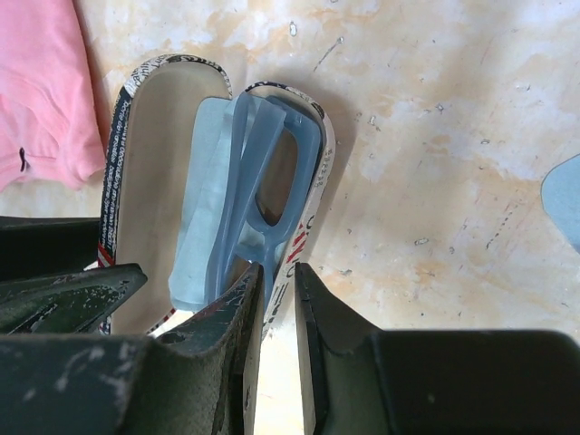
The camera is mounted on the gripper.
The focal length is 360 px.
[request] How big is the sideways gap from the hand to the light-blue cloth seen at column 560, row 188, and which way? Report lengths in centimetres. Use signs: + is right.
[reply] +10.3
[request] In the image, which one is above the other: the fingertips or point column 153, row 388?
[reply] The fingertips
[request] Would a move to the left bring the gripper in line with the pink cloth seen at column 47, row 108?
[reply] Yes
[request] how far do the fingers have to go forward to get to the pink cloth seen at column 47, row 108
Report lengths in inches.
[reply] 6.1
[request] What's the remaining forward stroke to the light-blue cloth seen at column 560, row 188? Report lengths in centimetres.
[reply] 1.1
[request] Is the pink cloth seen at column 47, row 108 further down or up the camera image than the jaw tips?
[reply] Up
